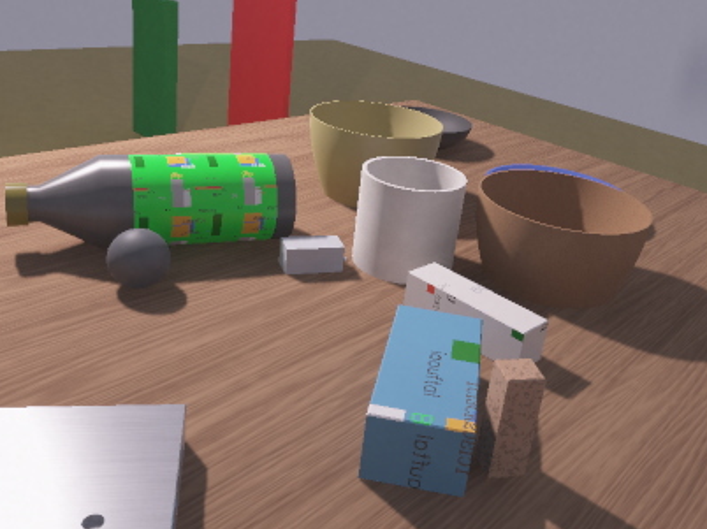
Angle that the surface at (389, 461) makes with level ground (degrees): 90°
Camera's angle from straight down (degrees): 64°
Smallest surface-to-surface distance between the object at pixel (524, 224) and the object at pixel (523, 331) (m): 0.050 meters
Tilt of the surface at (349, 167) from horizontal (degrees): 77°
